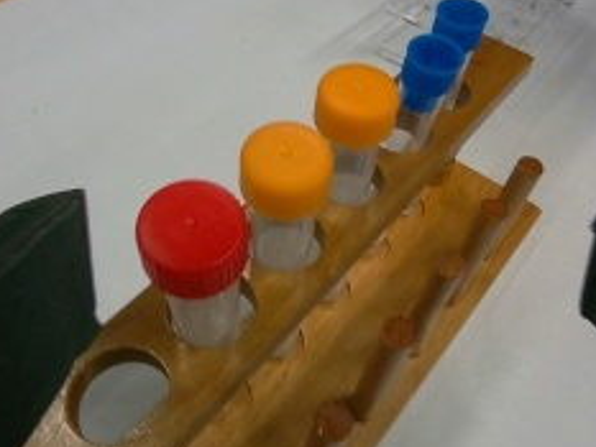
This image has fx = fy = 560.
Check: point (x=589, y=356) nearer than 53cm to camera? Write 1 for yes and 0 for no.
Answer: 1
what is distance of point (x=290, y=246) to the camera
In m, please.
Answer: 0.140
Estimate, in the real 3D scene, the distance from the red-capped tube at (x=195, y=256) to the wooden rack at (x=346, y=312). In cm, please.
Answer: 13.4
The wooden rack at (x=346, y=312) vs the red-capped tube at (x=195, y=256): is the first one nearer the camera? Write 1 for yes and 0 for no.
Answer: 0
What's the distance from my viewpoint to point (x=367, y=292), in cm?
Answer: 23.0
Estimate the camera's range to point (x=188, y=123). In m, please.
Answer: 0.307
